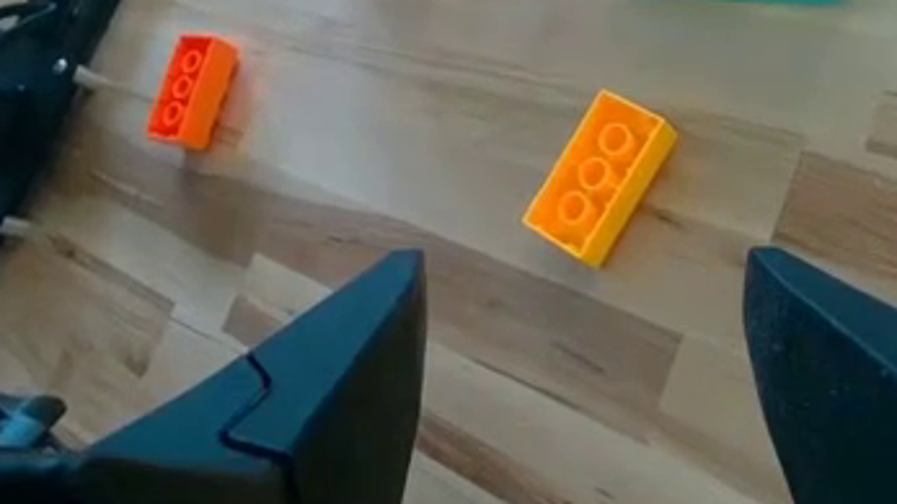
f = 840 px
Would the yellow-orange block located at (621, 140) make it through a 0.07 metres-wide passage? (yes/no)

Yes.

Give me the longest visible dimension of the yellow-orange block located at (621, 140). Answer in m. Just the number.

0.065

